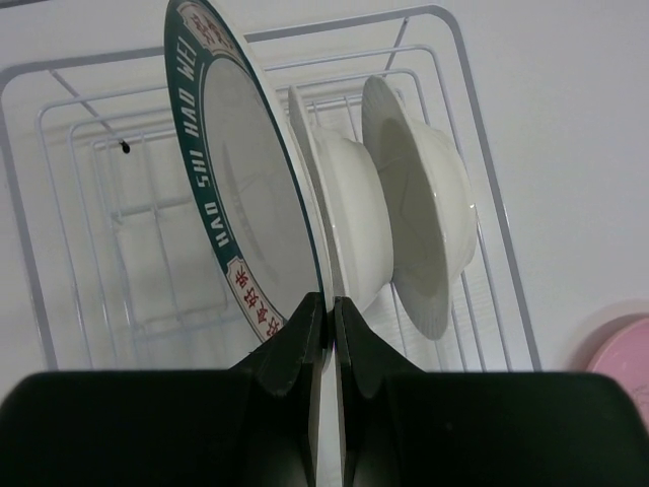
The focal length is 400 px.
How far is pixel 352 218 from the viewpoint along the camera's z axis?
0.205 meters

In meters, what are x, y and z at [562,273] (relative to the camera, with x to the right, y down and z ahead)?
(0.232, 0.025, 0.398)

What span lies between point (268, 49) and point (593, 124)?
1.115ft

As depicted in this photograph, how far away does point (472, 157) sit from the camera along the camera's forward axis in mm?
394

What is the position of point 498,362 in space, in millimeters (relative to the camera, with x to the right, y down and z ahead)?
(162, 111, 386)

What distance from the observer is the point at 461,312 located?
384 mm

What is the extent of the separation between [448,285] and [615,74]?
0.384 metres

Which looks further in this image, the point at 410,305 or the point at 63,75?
the point at 63,75

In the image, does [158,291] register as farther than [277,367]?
Yes

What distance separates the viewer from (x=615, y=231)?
40.7 cm

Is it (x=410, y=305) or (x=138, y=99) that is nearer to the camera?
(x=410, y=305)

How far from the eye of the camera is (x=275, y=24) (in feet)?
1.237

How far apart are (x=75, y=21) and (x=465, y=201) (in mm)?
374

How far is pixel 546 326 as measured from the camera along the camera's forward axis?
1.292ft

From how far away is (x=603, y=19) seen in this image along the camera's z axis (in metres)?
0.423

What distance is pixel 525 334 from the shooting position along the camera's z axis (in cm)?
38.8

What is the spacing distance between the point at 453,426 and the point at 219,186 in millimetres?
226
